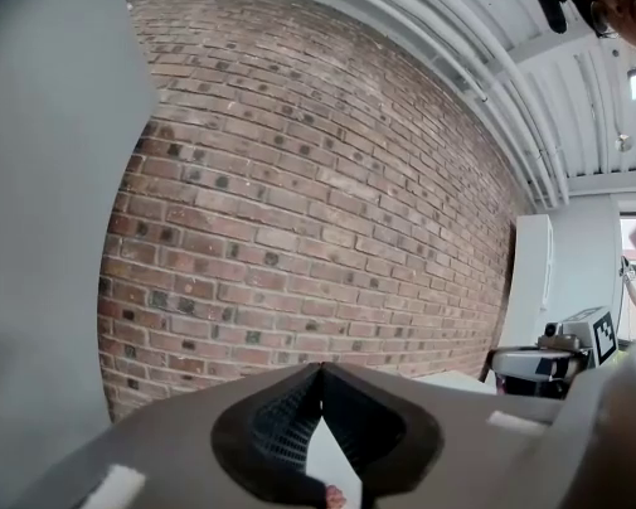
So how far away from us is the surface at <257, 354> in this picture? The depth is 0.508 m.
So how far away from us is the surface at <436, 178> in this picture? The depth is 0.788 m.
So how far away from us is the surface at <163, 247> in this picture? The depth is 0.427 m.
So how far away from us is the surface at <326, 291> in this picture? The depth is 0.588 m.
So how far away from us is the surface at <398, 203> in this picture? The depth is 0.696 m.
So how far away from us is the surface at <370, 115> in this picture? The depth is 0.661 m.
